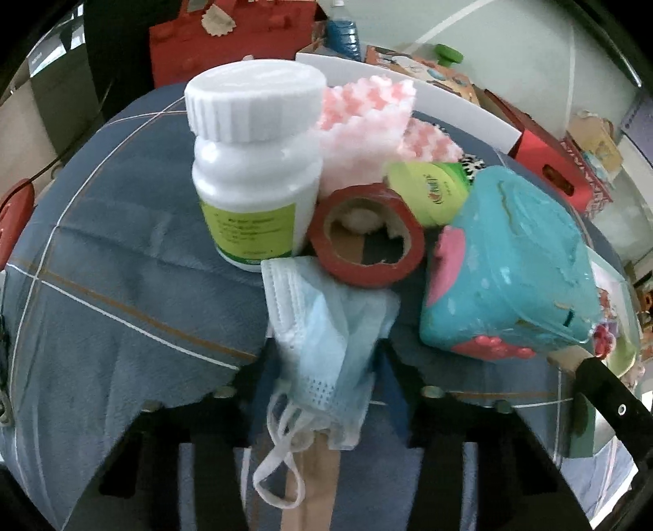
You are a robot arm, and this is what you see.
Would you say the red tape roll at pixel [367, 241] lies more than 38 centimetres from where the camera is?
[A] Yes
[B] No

[B]

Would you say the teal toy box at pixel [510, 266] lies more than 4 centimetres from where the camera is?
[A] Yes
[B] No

[A]

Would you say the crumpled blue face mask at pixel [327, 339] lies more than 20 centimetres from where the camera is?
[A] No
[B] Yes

[A]

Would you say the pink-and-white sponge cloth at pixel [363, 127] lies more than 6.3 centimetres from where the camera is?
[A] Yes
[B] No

[A]

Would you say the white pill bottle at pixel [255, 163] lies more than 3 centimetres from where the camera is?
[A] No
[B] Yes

[B]

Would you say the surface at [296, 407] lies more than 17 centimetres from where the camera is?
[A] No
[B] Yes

[A]

